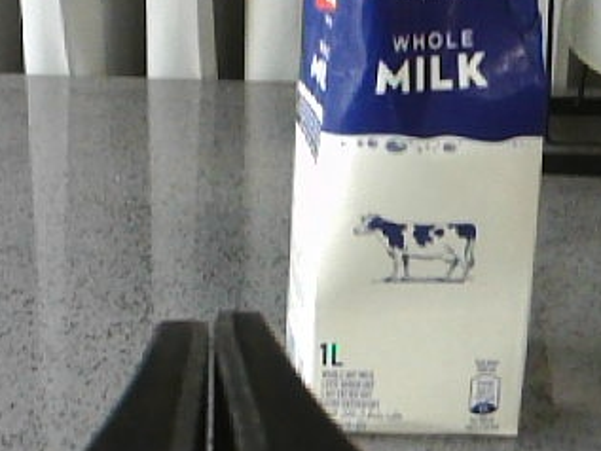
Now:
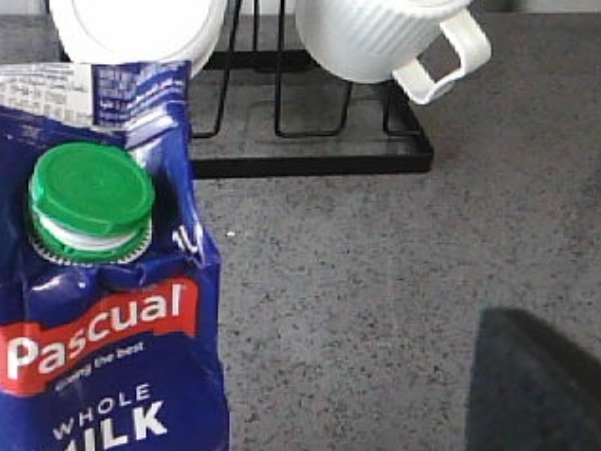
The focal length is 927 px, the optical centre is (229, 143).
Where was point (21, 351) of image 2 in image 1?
out of view
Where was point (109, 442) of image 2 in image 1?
[435, 82]
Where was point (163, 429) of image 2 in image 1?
[484, 82]
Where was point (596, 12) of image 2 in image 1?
out of view
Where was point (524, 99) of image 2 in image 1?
out of view
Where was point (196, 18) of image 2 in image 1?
out of view
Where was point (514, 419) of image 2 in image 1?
on the gripper
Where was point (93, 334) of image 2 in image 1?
out of view
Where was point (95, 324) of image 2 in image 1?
out of view
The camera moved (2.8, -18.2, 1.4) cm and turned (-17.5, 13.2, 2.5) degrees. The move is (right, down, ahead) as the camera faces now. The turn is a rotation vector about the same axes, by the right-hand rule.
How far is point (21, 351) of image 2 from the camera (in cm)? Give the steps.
In image 1: out of view, so can't triangulate
Depth by eye ≈ 21.8 cm
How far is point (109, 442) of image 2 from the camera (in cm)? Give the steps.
In image 1: (435, 82)
Lens distortion: small
With the camera's turn undone = (435, 82) rotated by (17.5, -13.2, -2.5) degrees = (214, -218)
Shift in y = -218 - 442 = -660 px
Pixels from centre = -218 - 143 = -361 px
Depth = (focal length · move down - pixels from centre · move ahead) / shift = (927 · (-18.2) - (-361) · 1.4) / (-660) = (-16871.4 - (-505.4)) / (-660) = -16366 / (-660) = 24.8 cm
